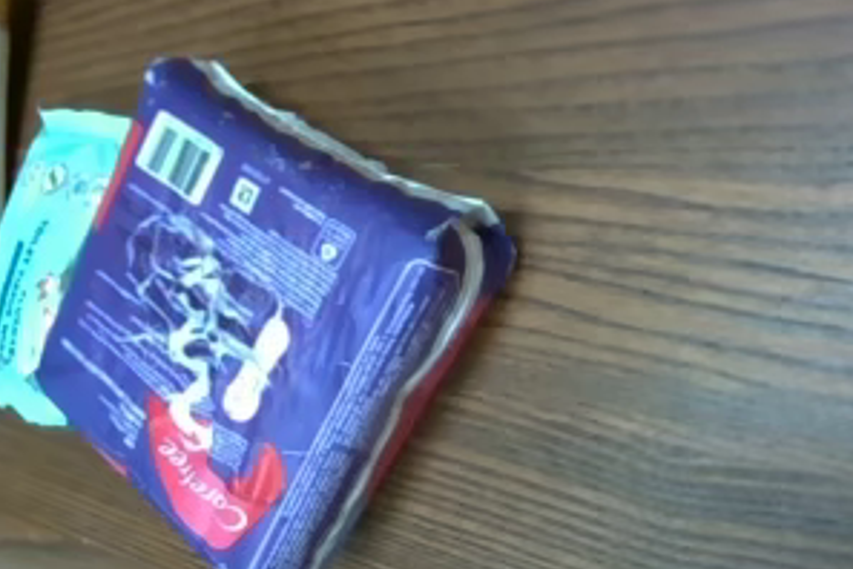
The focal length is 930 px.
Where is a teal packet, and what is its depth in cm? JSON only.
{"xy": [70, 165], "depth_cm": 36.1}
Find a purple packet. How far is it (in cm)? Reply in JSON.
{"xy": [285, 283], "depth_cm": 26.2}
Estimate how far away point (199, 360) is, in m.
0.28
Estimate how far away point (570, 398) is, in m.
0.27
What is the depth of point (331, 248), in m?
0.25
